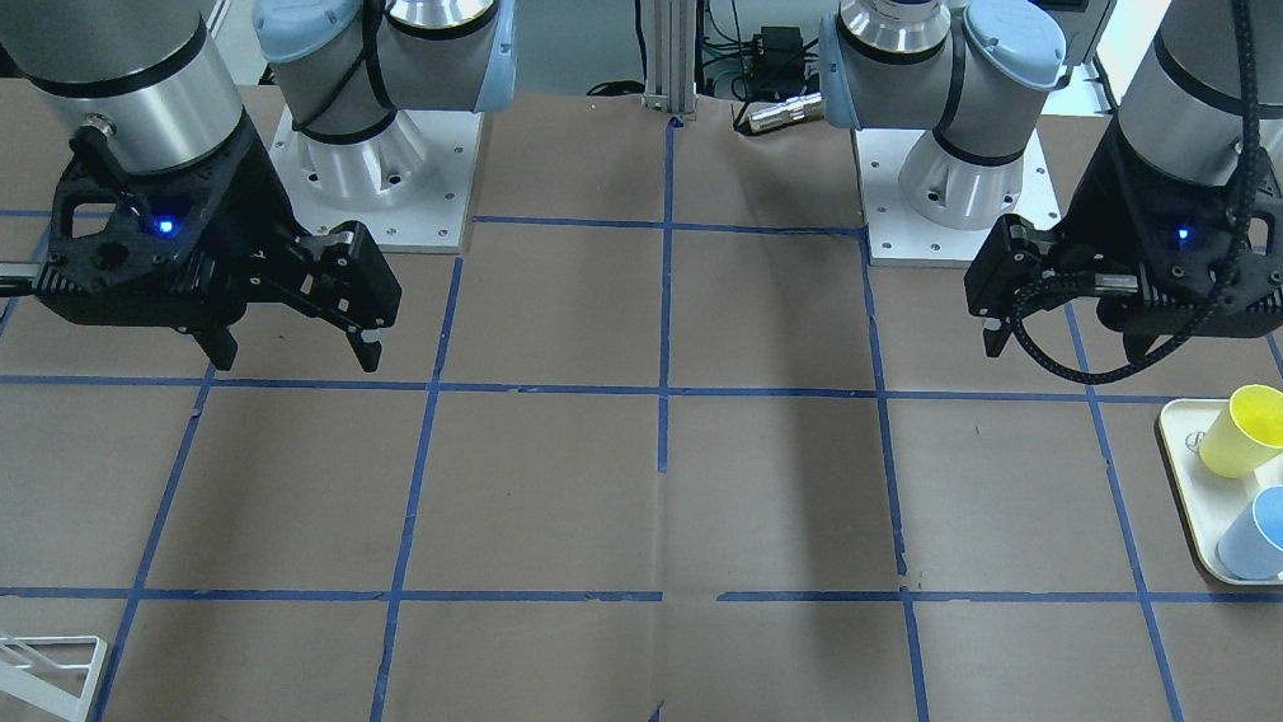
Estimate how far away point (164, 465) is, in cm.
89.9
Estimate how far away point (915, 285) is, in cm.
105.9
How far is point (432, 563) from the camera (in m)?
0.860
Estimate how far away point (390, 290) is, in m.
0.513
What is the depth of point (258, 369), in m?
0.957
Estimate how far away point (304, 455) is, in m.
0.910
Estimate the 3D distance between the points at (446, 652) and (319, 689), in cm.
11.3
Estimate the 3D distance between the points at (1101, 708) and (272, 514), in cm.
81.7
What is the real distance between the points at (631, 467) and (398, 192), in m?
0.463
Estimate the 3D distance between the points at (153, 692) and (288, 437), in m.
0.270
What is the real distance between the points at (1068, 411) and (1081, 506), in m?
0.121
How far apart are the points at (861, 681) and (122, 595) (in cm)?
69.5
